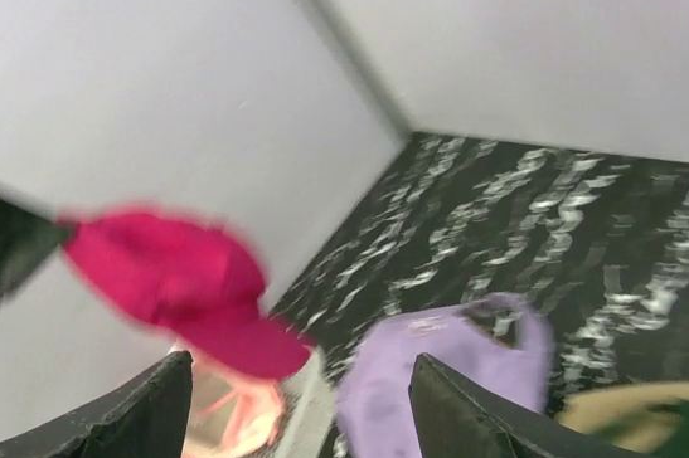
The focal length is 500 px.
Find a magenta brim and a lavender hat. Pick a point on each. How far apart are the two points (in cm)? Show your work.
Magenta brim: at (260, 349), depth ~ 47.1 cm
Lavender hat: at (489, 354), depth ~ 34.4 cm
Gap across the image ~ 17.1 cm
Depth gap = 47.1 - 34.4 = 12.7 cm
Total distance = sqrt(gap across the image**2 + depth gap**2) = sqrt(17.1**2 + 12.7**2) = 21.3 cm
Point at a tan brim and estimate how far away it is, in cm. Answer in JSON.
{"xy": [595, 410], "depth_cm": 29.5}
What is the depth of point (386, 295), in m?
0.753
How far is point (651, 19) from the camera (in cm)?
46.4
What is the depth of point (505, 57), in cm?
62.5
